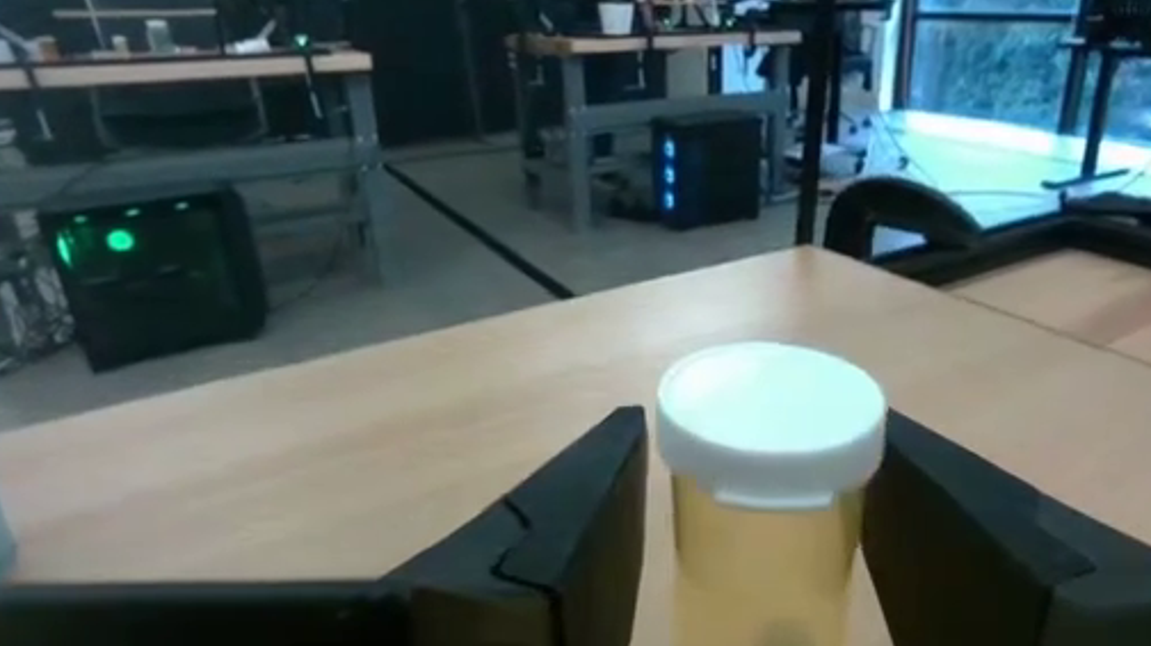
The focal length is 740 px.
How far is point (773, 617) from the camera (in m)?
0.091
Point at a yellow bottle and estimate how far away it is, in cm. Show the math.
Position in the image: (766, 507)
Opposite edges: (674, 527), (859, 527)
Size in the image = 859 - 674 = 185 px
Real size ≈ 2.3 cm
Distance = focal length · real size / size in the image = 740 · 2.3 / 185 = 9.2 cm
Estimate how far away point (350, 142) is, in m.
2.525
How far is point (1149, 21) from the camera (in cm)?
315.4
